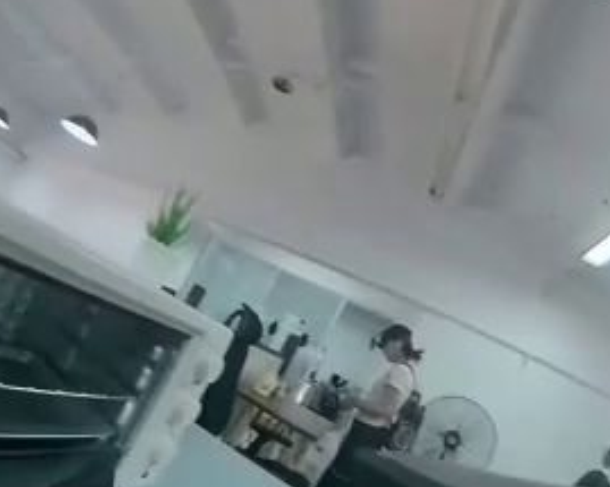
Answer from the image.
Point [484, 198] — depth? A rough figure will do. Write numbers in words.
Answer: three hundred seventy centimetres
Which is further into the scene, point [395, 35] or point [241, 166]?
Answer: point [241, 166]
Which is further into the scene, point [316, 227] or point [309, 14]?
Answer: point [316, 227]
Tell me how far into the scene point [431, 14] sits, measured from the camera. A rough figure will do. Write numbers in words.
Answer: two hundred thirty-nine centimetres
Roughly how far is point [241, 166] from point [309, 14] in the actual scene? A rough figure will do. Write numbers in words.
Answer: two hundred twenty centimetres
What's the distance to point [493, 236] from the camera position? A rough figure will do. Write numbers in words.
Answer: three hundred seventy-five centimetres
